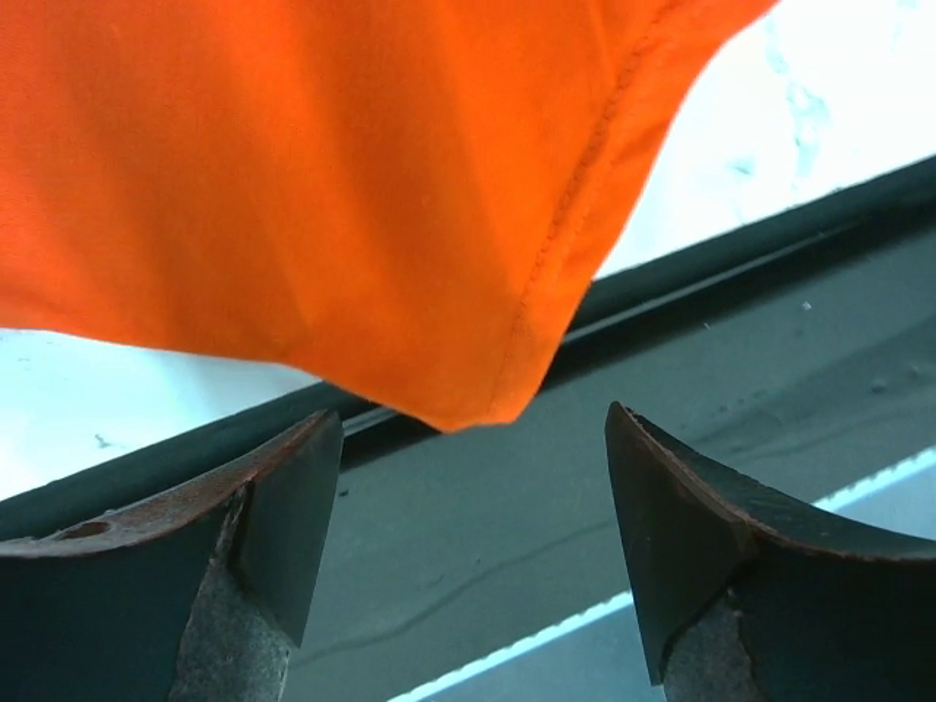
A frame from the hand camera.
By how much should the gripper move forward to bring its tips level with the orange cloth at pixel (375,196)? about 2.6 cm
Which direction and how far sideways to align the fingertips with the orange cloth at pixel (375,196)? left by 2.0 cm
